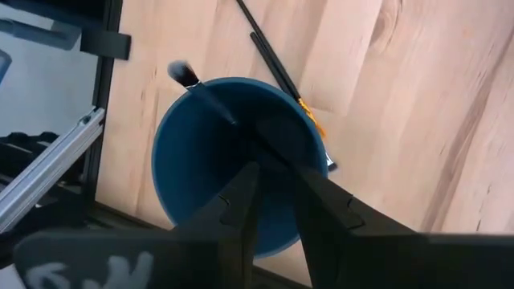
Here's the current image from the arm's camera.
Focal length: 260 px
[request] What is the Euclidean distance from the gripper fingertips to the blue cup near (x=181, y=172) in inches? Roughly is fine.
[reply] 2 in.
